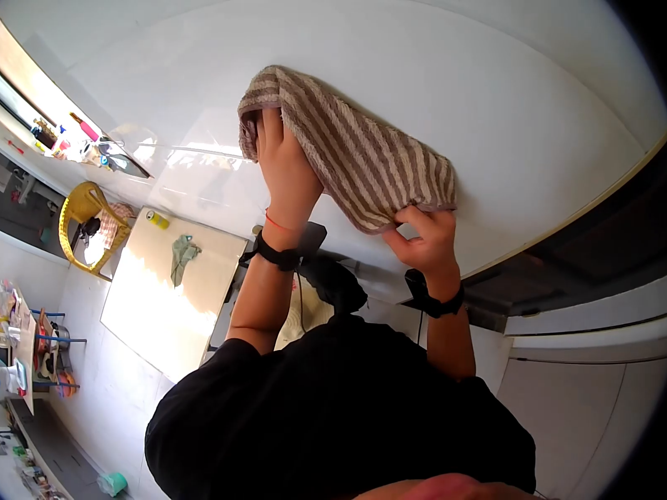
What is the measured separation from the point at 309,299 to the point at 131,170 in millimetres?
880

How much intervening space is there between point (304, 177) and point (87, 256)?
6.776ft

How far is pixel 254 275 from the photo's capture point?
1.203 ft

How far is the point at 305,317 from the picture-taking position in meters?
1.056

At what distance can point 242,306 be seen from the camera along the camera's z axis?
37.9cm

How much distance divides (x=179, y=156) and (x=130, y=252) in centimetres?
71.4

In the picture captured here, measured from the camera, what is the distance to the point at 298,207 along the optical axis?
0.306 metres

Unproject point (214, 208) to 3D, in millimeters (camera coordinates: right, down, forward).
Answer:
(-589, -209, 1165)

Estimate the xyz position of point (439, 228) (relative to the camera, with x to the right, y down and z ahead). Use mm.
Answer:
(126, -25, 283)

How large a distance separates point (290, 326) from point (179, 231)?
0.746 metres

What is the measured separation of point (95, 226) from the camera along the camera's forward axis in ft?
4.498

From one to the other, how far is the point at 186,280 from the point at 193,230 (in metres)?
0.253

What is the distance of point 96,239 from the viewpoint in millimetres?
1310

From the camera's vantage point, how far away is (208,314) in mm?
1049

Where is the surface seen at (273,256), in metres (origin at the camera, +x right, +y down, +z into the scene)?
(-0.082, 0.009, 0.343)

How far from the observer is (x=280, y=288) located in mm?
376

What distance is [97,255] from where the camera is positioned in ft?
4.190
